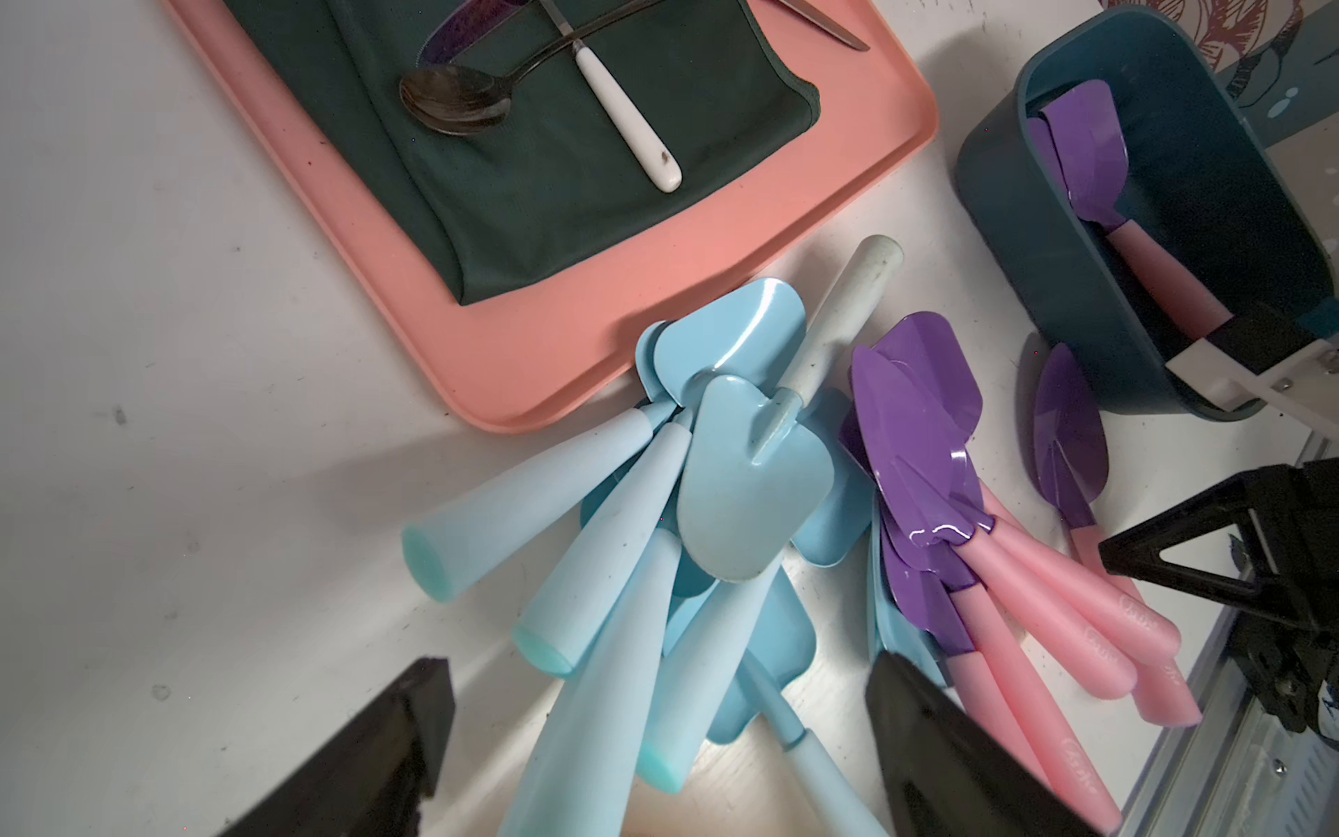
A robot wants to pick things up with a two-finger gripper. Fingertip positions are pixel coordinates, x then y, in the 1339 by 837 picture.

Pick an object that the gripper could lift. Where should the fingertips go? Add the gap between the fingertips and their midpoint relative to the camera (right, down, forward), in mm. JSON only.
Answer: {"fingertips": [[407, 61], [509, 151]], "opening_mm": 57, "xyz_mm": [-96, -134, 224]}

